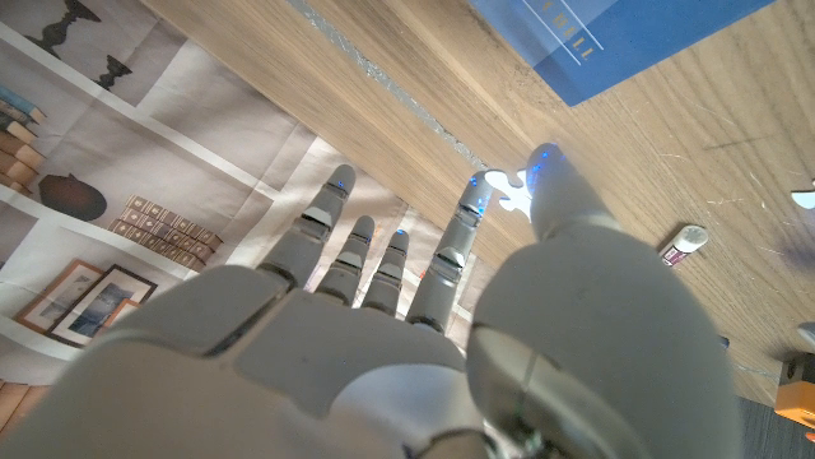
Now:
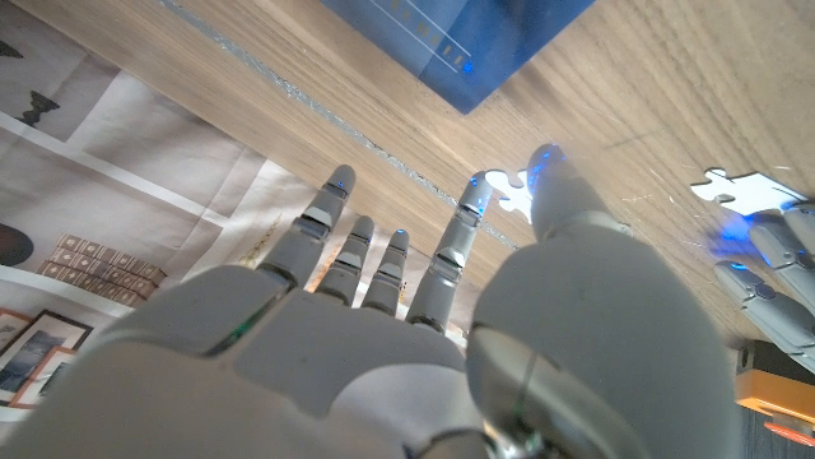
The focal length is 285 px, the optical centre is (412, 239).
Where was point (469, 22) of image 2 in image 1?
[615, 16]
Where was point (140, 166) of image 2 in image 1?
[201, 135]
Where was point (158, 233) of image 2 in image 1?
[215, 201]
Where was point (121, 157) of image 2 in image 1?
[184, 125]
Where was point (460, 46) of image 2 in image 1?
[595, 39]
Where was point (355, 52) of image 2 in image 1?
[459, 37]
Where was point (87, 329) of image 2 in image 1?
[152, 286]
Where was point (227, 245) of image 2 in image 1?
[277, 217]
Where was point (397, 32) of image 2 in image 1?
[529, 21]
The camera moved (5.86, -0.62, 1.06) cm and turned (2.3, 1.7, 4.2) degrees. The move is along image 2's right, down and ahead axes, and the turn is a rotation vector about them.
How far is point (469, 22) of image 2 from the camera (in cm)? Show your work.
Match in image 1: (615, 16)
Lens distortion: small, but non-square pixels can throw off triangulation
Depth by eye ≈ 13.0 cm
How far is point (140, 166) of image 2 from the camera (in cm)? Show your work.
Match in image 1: (201, 135)
Lens distortion: small
Without the rotation = (201, 135) rotated by (-2.3, -1.7, -4.2) degrees = (184, 162)
Disparity in x = 184 − 140 = 44 px
Pixels from centre = 184 − 412 = -228 px
Depth = (focal length × move right − pixels from centre × move ahead) ÷ disparity = (285 × 5.86 − (-228) × 1.06) ÷ 44 = (1670.1 − (-241.68)) ÷ 44 = 1911.78 ÷ 44 = 43.4 cm
